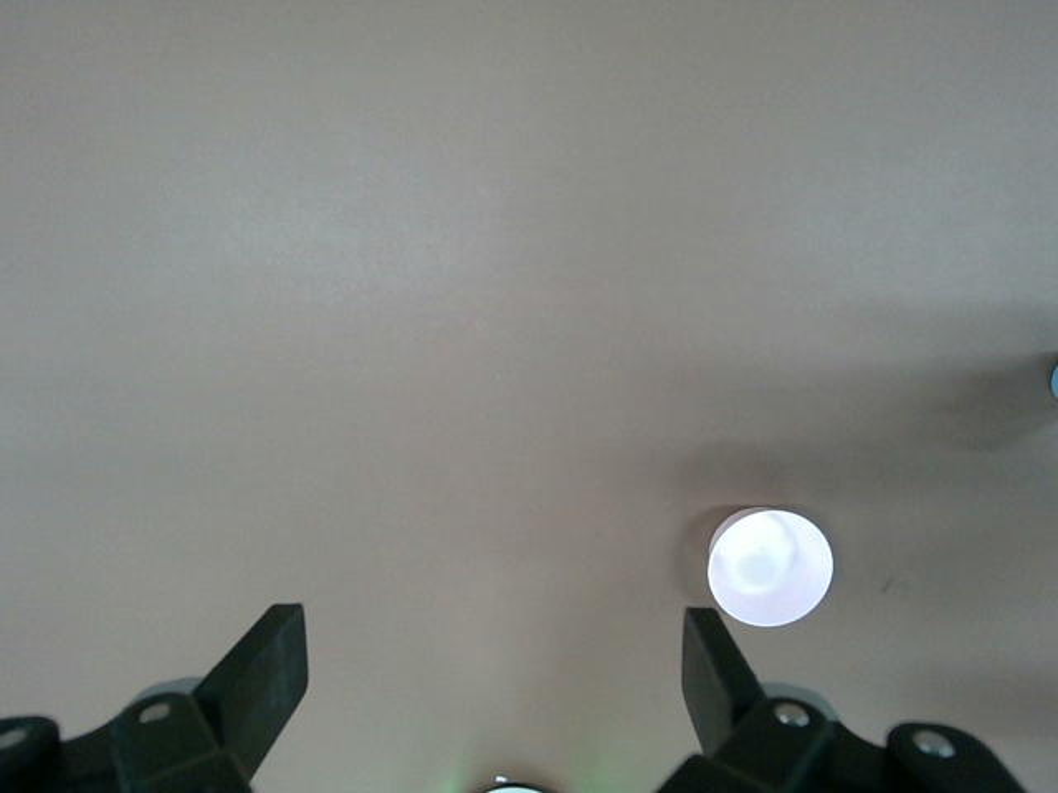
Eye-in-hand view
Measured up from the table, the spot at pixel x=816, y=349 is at 0.00 metres.
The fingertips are 0.47 metres off the table.
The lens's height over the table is 0.62 metres.
